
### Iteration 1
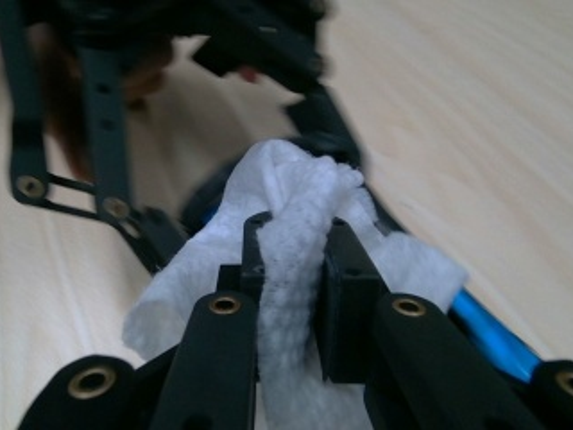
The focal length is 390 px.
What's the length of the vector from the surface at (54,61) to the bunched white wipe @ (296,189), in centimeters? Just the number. 8.4
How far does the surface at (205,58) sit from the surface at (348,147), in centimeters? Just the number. 6.4
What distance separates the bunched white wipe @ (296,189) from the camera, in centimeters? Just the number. 9.3
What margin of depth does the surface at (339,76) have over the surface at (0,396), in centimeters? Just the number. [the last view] 10.7

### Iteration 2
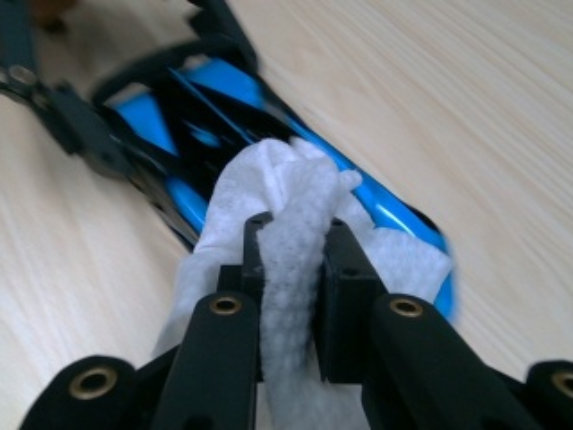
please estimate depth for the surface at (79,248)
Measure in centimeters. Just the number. 13.8

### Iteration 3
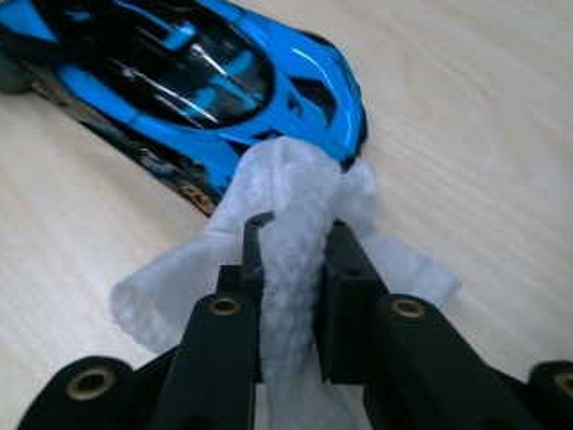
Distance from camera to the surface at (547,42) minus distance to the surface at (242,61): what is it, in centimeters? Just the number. 3.9
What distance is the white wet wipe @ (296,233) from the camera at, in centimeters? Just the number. 8.1

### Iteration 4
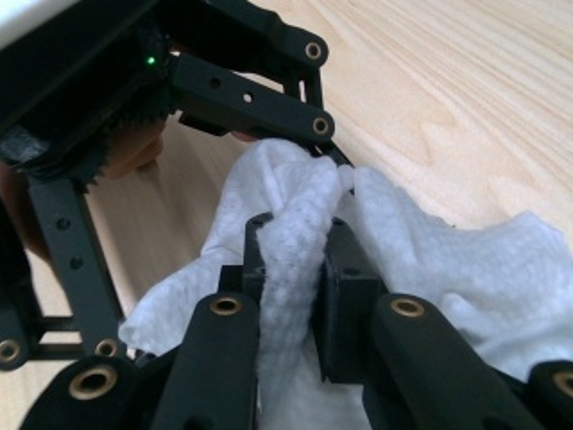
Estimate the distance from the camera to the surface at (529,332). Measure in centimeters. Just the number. 9.3
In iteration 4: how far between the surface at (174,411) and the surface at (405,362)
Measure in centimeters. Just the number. 3.2
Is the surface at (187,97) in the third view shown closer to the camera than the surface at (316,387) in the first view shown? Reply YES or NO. NO
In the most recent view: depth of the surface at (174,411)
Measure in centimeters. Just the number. 4.6
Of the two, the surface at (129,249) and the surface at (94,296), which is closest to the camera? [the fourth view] surface at (94,296)
